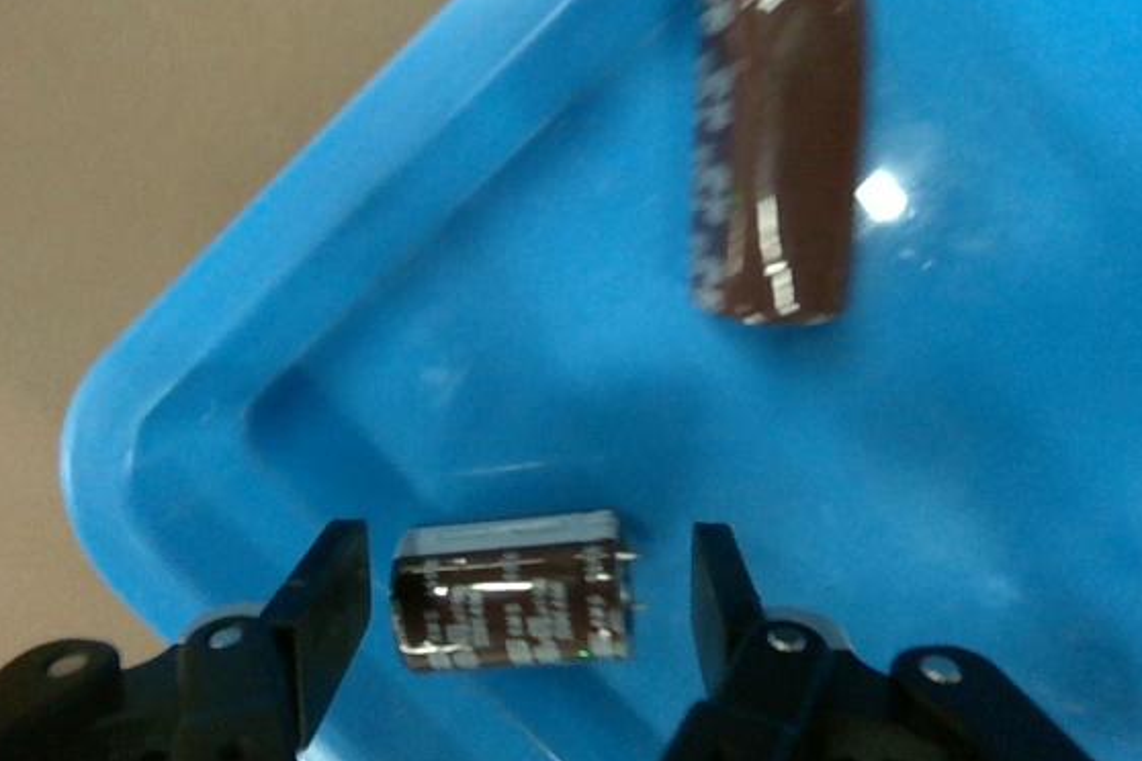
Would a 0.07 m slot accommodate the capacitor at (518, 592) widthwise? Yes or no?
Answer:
Yes
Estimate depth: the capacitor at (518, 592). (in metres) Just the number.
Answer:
0.152
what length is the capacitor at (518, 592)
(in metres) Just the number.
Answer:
0.048
